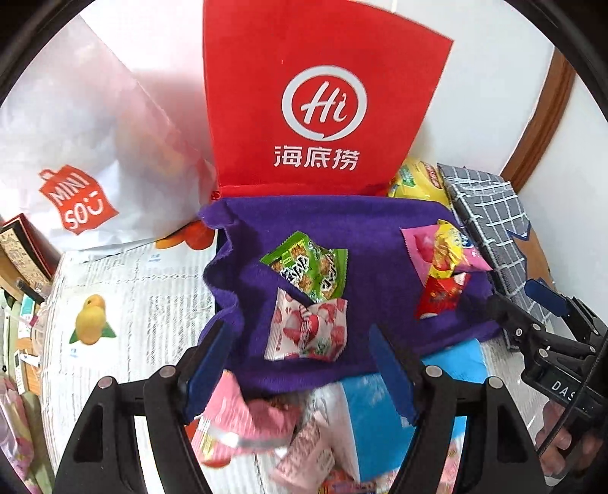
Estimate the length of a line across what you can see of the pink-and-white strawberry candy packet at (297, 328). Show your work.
True size: about 7.0 cm
Edge pixels: (271, 325), (347, 335)
Apparent size = sqrt((347 - 271)^2 + (335 - 325)^2) = 77 px
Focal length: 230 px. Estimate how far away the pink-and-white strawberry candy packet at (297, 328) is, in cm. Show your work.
Distance = focal length * true size / apparent size = 230 * 7.0 / 77 = 20.9 cm
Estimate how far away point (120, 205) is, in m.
0.177
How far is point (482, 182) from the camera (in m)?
0.338
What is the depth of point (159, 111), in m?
0.179
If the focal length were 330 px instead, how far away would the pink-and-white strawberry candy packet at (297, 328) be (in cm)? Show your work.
Distance = focal length * true size / apparent size = 330 * 7.0 / 77 = 30.0 cm
